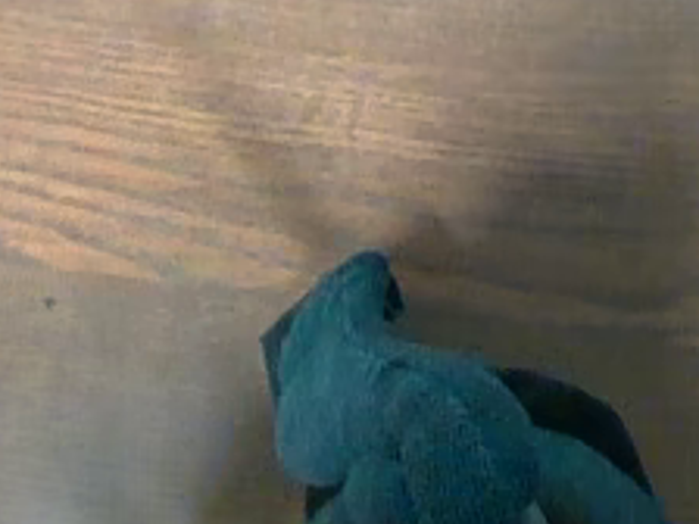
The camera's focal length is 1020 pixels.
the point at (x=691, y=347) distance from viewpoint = 477 millimeters
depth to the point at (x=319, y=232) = 510 millimeters
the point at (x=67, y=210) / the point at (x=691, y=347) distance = 316 millimeters
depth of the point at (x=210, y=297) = 509 millimeters
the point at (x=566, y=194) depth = 500 millimeters
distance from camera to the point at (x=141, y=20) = 546 millimeters
